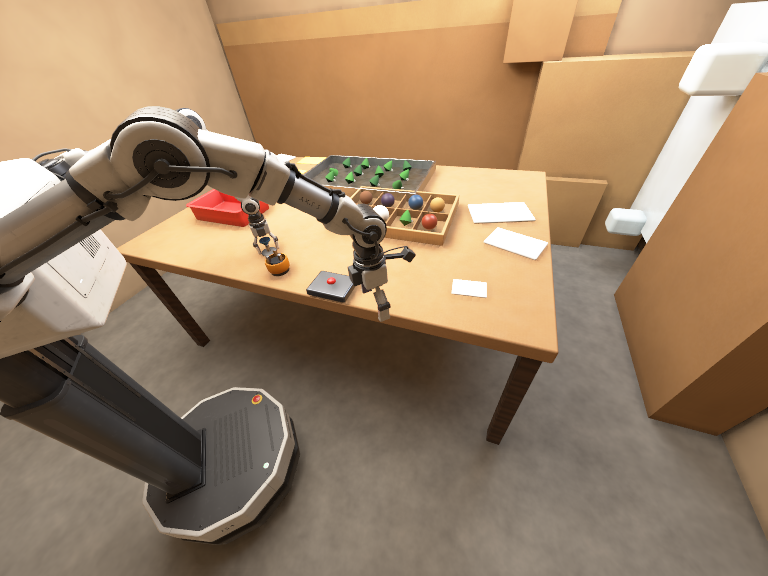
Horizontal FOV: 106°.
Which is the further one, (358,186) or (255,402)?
(358,186)

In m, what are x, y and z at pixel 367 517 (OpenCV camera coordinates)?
(-0.068, 0.952, 1.206)

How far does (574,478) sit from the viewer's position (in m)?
1.255

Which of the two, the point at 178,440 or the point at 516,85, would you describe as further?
the point at 516,85

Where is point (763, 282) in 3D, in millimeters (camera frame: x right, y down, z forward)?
(1272, -18, 975)

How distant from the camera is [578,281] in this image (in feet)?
7.027

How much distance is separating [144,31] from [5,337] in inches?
109.36

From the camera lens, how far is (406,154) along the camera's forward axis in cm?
270.9

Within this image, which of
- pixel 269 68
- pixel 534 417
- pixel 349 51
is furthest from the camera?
pixel 269 68

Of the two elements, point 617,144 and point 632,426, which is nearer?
point 632,426

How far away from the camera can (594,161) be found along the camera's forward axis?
6.753 ft

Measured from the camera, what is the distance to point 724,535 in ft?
3.578

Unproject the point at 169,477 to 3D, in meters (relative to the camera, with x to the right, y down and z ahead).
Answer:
(-0.740, 0.654, 1.003)

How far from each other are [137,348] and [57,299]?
72.96 inches

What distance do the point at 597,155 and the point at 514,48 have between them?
2.985 ft

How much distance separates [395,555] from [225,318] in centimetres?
175.8

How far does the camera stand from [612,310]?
1919 millimetres

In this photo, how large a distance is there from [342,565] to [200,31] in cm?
380.3

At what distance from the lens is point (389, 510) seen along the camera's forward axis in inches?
47.96

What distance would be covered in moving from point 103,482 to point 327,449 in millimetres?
1061

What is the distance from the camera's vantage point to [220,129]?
9.278ft

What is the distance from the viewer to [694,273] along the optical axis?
1.298 metres

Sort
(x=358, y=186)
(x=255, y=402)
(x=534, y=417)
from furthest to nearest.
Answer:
(x=358, y=186), (x=534, y=417), (x=255, y=402)
